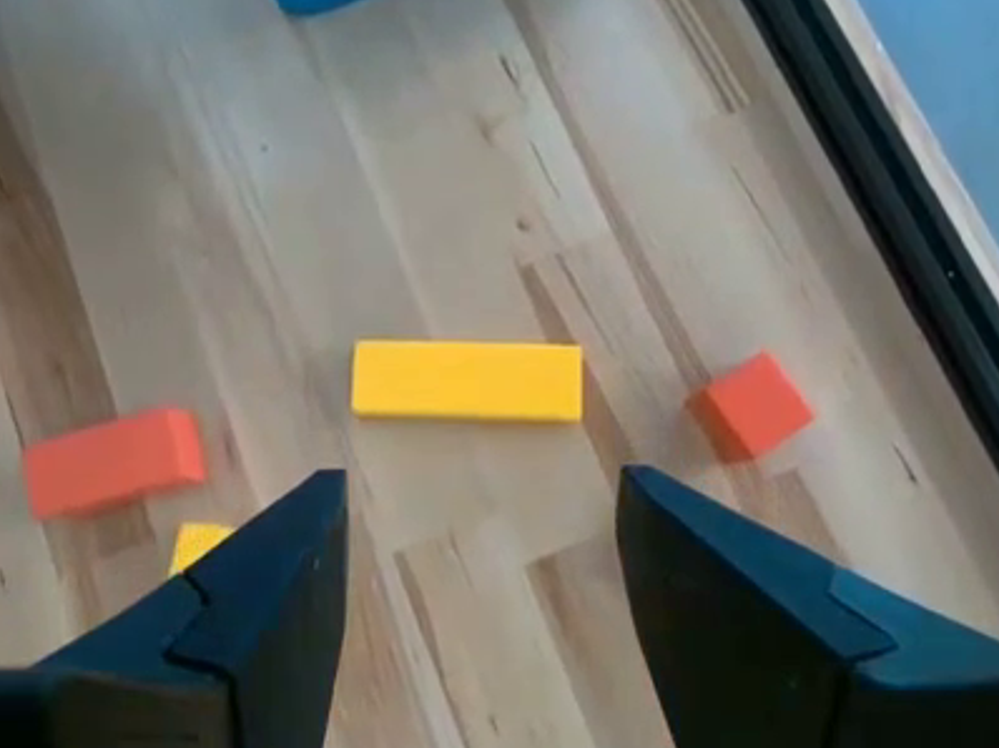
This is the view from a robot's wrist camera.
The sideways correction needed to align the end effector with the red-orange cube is 0.112 metres right.
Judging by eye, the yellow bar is 0.322 metres from the camera.
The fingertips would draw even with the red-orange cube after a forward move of 0.177 metres.
